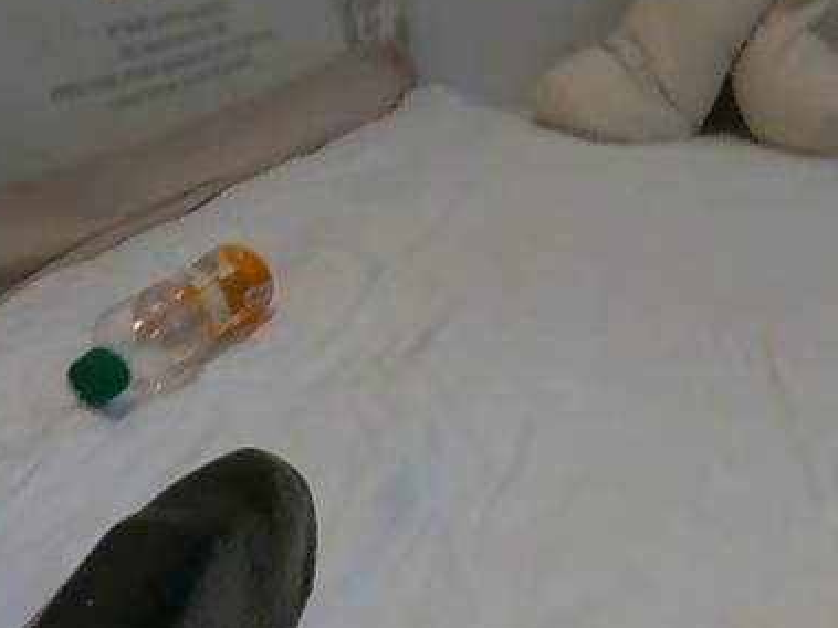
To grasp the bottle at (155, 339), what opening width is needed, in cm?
6.3 cm

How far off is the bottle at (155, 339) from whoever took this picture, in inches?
22.1 in

